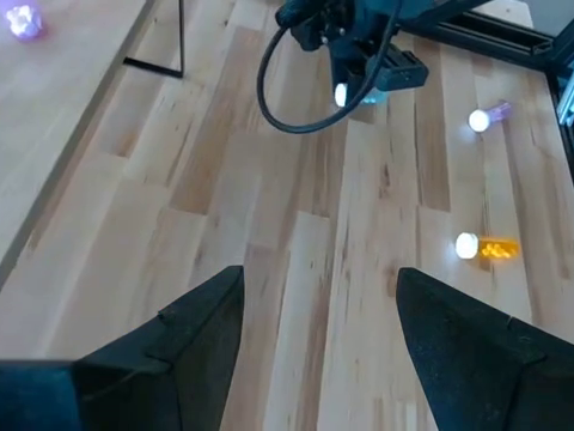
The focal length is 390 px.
- Nudge the white cap at (466, 243) a little rightward in the picture: are the pink bottle at (25, 19) and the white cap at (466, 243) then closer together or further apart?
a. closer together
b. further apart
- b. further apart
- To get the pink bottle at (25, 19) more centred, should the arm rotate the camera a bit left?
a. yes
b. no
- a. yes
- If the photo were rotated 180 degrees, which side would the white cap at (466, 243) end up on, left or right?
a. right
b. left
- b. left
